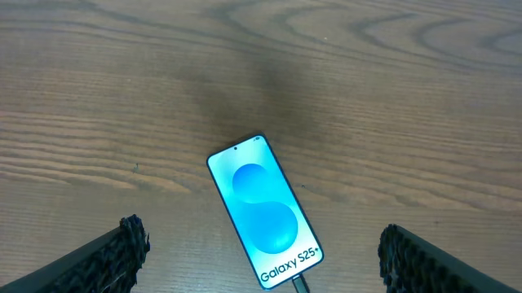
[request] Is the phone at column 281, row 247 on the gripper's right or left side? Answer in JSON.
[reply] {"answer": "right"}
[request] How far back from the lens is the phone? Answer in cm. No need to be exact. Answer in JSON.
[reply] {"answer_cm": 28}
